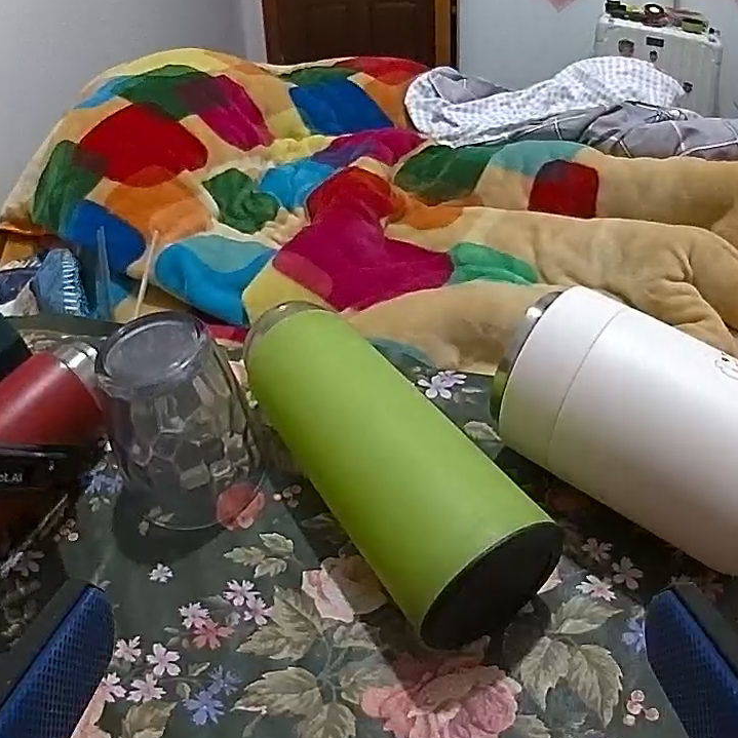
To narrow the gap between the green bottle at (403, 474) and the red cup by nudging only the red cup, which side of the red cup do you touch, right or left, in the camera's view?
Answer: Left.
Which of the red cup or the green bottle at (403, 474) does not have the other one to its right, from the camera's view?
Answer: The green bottle.
